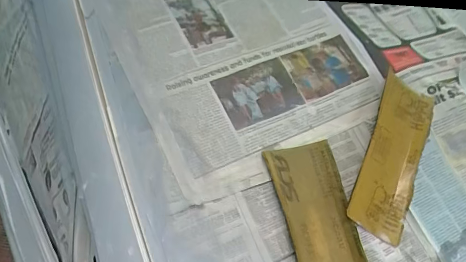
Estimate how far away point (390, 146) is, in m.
0.488
